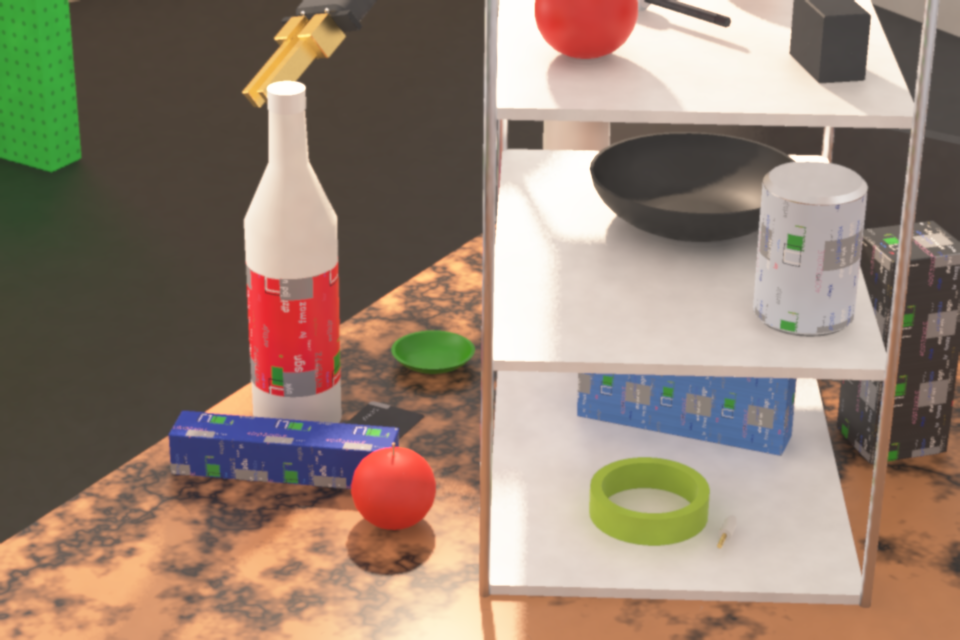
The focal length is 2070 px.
(1) Work out how far the can at x=809, y=248 is from the camera's viewpoint. Answer in m. Reply in plain English.
Solution: The can at x=809, y=248 sits about 1.5m away.
(2) Give me the range from the camera to the box at x=273, y=448. Answer in m. Reply in plain English.
Solution: The depth is 1.7m.
(3) Depth check: is the point at x=255, y=101 in front of the point at x=476, y=82 from the camera's point of view? (yes/no)
Solution: yes
(4) I want to know how far the block at x=831, y=39 is from the camera. Answer in m. Reply in plain English.
Solution: Close to 1.4m.
(5) closest to cam between the point at x=517, y=335 and the point at x=457, y=41? Reply in plain English.
Solution: That would be the point at x=517, y=335.
